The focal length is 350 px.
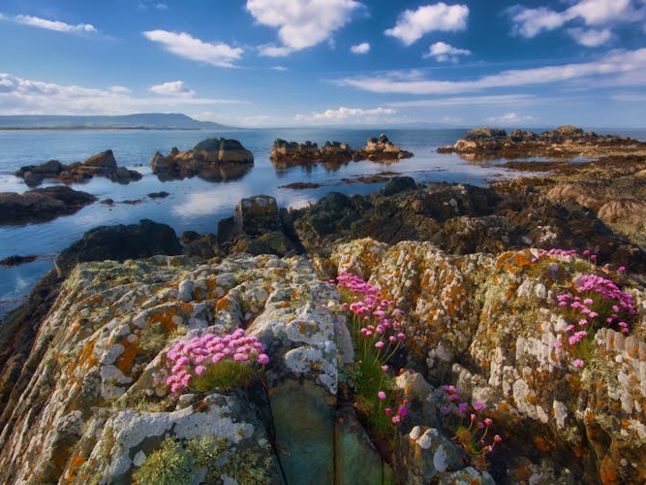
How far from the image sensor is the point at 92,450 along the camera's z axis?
11.3ft

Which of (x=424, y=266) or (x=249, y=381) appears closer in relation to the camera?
(x=249, y=381)

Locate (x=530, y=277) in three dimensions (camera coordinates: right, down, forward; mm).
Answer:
(3557, 609, 6038)

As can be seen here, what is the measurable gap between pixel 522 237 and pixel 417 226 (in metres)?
5.56

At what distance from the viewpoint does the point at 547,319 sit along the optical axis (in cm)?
540

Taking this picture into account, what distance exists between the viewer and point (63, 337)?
20.9 feet

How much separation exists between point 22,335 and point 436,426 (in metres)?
12.8

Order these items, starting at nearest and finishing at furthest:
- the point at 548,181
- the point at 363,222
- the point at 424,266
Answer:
1. the point at 424,266
2. the point at 363,222
3. the point at 548,181

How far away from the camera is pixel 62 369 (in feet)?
17.8

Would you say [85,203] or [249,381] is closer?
[249,381]

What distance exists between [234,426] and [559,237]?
14218mm

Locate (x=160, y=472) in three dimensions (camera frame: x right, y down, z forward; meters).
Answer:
(-1.42, 2.01, 2.99)

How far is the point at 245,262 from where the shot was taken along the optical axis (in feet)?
31.2

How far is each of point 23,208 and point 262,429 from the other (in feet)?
162

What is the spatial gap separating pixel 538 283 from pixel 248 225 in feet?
74.3

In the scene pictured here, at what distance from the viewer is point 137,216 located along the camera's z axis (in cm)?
3985

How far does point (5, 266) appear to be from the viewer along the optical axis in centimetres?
2487

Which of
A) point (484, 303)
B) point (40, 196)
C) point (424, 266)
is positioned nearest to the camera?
point (484, 303)

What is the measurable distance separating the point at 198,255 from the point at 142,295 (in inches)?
716

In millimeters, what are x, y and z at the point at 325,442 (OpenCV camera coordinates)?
(31, 2344, 4056)

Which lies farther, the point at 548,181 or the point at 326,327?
the point at 548,181

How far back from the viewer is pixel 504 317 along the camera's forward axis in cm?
598

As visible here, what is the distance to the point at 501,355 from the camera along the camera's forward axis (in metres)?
5.59
